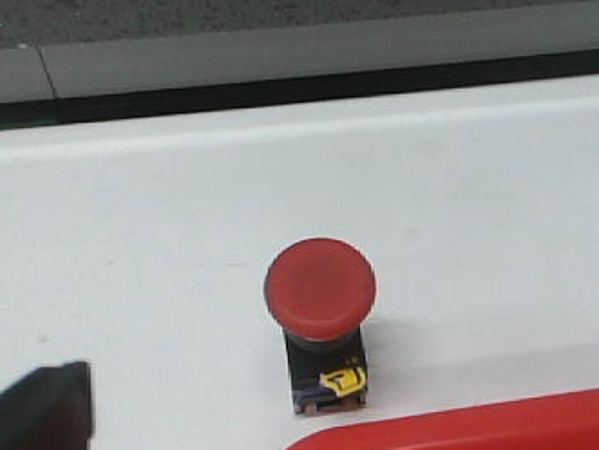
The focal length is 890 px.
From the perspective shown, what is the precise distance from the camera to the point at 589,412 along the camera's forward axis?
31.7cm

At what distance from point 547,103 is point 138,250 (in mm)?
215

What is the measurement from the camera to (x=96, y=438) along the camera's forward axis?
35.3cm

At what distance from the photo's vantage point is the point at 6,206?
0.418 metres

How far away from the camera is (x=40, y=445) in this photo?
0.095m

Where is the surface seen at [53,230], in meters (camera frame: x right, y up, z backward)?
(-0.111, -0.002, -0.410)

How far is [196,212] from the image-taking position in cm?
41.4

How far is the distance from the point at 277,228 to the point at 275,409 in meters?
0.088

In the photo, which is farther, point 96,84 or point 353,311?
point 96,84

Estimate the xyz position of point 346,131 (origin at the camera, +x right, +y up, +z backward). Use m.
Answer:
(0.023, 0.047, -0.439)

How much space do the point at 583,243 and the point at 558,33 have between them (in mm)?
114

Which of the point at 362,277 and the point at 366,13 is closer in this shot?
the point at 362,277

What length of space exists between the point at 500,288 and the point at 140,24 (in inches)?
7.66

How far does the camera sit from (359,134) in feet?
1.434

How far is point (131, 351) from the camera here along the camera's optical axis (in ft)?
1.229

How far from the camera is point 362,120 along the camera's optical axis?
1.450 feet

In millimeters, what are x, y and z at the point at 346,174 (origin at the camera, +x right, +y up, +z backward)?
(23, 24, -423)

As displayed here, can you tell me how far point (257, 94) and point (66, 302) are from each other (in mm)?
142

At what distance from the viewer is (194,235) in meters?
0.406

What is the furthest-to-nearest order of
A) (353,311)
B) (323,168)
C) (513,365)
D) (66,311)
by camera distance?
(323,168), (66,311), (513,365), (353,311)

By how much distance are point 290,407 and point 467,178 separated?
142 mm

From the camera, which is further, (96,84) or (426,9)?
(96,84)

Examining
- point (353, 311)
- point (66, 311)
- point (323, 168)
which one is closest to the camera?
point (353, 311)
